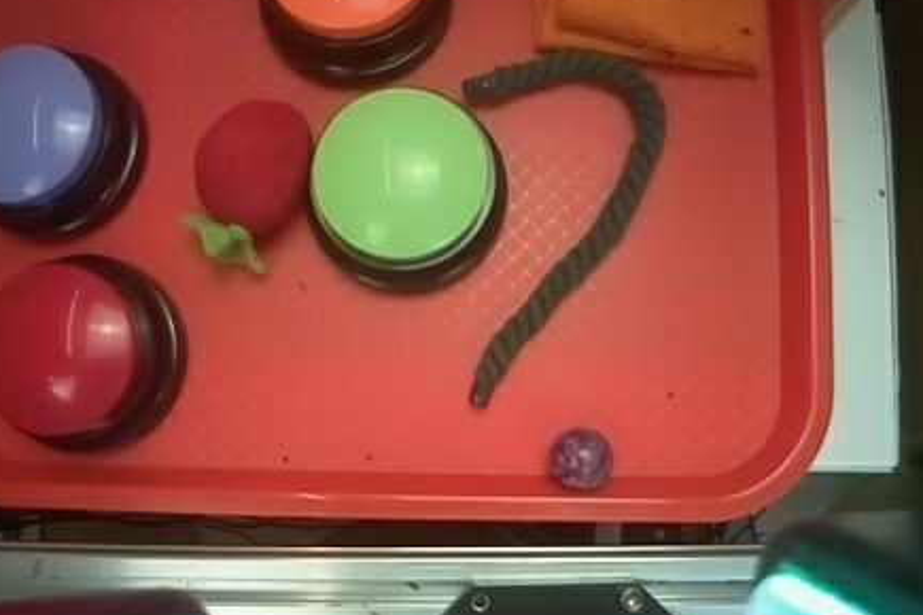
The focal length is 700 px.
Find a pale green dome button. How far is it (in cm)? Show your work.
Location: (404, 179)
Edge pixels: (407, 88), (407, 289)
Apparent size = 289 − 88 = 201 px
Physical size ≈ 8.3 cm
Depth = focal length × physical size ÷ apparent size = 700 × 8.3 ÷ 201 = 28.9 cm
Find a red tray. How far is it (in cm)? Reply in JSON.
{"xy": [741, 355], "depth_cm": 31.7}
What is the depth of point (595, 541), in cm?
30.8
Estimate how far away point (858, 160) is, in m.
0.33
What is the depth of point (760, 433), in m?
0.32
